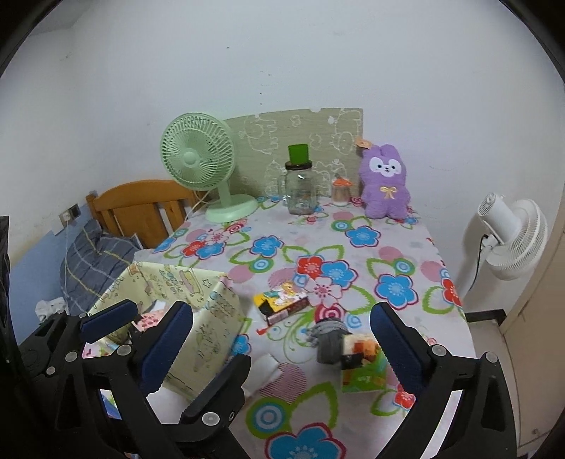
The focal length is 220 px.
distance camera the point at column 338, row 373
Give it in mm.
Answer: 230 millimeters
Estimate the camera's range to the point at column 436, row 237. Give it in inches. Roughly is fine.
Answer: 26 inches
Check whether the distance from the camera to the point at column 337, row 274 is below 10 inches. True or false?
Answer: false
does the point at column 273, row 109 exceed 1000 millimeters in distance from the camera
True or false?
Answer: false
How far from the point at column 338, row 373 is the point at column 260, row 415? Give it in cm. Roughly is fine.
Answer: 11 centimeters
